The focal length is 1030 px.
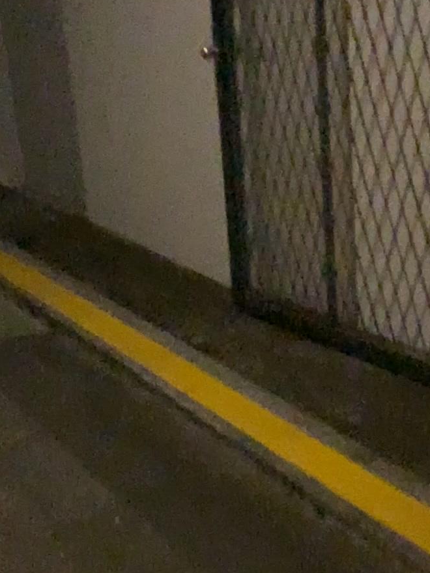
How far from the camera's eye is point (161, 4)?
4.79 m

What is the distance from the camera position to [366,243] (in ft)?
12.1

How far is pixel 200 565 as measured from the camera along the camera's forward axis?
105 inches

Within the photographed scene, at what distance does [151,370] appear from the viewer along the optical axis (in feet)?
12.8

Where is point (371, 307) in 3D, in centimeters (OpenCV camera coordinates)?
(57, 7, 373)

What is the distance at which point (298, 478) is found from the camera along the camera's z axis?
3021mm

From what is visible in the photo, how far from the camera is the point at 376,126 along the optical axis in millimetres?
3541

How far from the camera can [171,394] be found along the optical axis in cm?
369

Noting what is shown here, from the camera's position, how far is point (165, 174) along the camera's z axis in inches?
197

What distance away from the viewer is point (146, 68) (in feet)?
16.5
